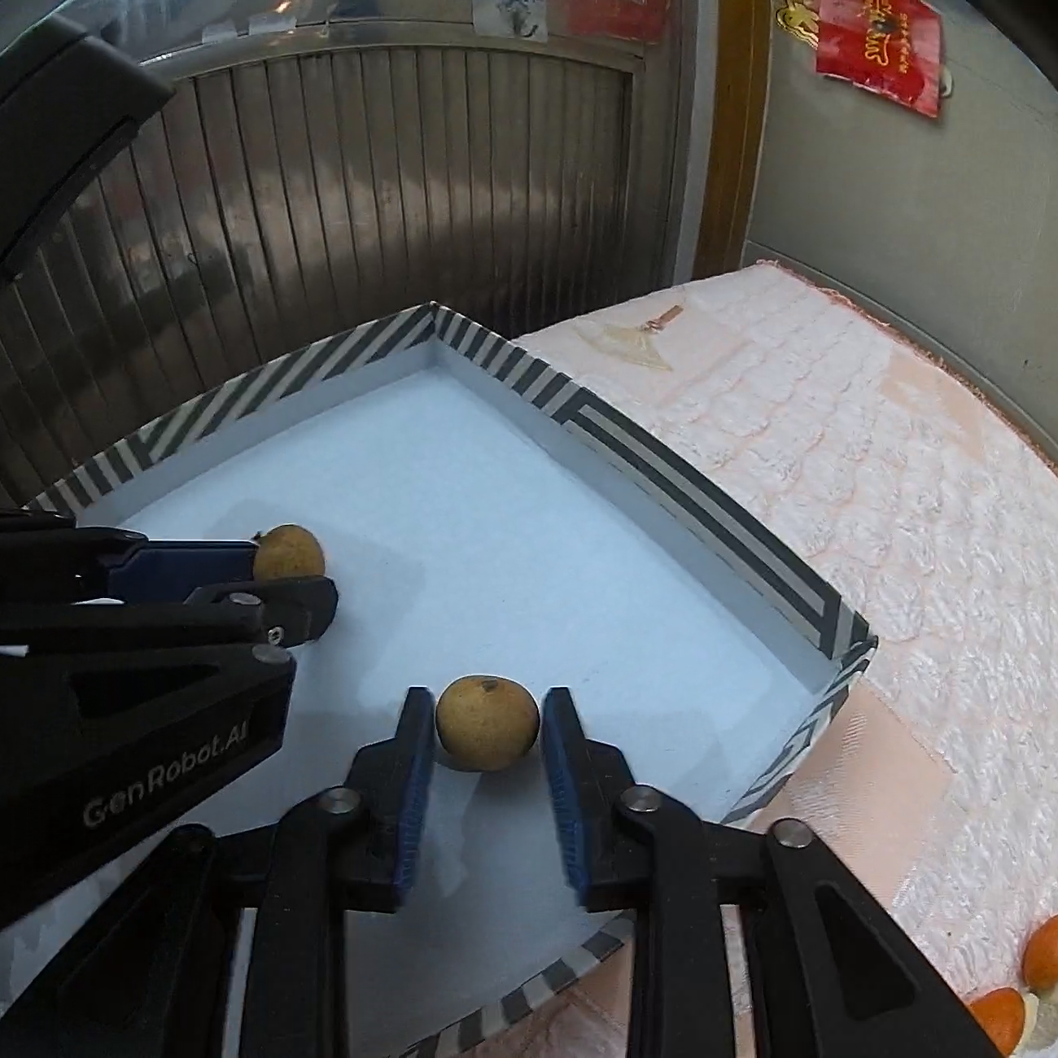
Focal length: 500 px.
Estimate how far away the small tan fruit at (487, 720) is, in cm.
12.0
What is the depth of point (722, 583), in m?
0.146
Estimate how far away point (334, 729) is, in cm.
13.2
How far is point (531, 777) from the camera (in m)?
0.123
